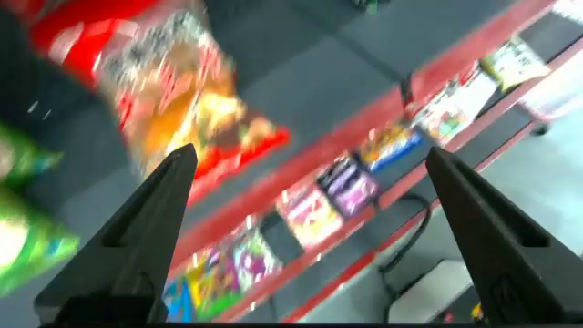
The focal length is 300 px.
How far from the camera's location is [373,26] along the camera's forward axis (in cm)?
44.7

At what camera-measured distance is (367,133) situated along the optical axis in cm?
39.6

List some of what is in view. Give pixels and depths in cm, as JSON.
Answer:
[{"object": "red snack bag", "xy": [182, 100], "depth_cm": 33.3}]

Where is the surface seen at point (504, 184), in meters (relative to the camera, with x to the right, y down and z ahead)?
(0.843, 0.058, 1.190)

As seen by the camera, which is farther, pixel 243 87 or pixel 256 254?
pixel 256 254

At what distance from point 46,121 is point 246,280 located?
0.491 m

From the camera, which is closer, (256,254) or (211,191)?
(211,191)

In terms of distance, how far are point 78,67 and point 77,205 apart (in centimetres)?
17.4

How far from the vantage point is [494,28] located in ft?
1.346

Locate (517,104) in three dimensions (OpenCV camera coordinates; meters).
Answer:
(0.940, -0.272, 1.247)

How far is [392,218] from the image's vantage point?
112.7cm

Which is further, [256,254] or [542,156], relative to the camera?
[542,156]

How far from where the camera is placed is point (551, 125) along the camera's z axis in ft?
4.185

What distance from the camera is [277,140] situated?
370 mm

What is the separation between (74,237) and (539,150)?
1.560 metres

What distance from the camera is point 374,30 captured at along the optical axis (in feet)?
1.453

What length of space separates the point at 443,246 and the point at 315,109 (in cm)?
97.8

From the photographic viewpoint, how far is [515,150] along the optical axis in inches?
49.03
